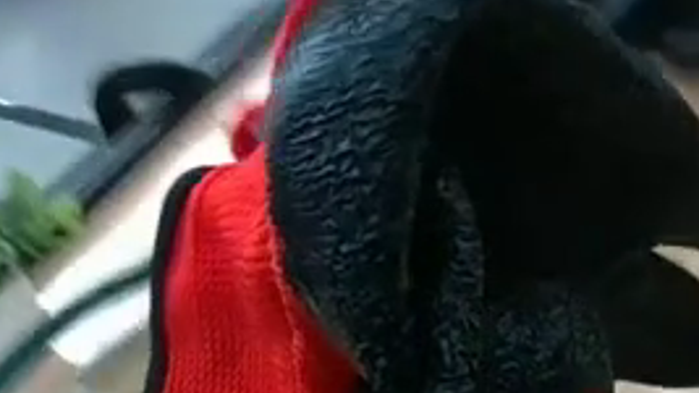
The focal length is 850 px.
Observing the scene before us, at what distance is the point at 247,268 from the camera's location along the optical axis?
121mm

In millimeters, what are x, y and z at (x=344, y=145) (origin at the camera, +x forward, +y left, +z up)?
(99, 1, 6)

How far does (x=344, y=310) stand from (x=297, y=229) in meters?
0.01

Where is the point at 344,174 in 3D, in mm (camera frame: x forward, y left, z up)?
(98, 1, 2)

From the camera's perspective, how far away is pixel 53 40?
275.6cm

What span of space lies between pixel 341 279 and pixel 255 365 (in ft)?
0.09

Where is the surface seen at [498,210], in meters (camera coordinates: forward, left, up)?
(0.118, -0.020, -0.002)

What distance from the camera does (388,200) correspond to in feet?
0.32

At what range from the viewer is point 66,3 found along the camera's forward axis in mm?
2966

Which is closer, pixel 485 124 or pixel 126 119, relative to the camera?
pixel 485 124

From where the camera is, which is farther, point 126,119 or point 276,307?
point 126,119

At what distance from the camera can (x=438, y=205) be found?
102mm

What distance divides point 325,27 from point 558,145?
38mm

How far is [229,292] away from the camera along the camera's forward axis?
0.12 metres

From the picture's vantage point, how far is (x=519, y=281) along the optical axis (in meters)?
0.12

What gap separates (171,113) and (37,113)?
1.90 meters

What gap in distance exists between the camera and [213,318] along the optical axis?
0.12 meters

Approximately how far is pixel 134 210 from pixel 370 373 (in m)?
0.55

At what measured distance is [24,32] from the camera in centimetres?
285.3

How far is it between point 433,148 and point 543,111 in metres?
0.02
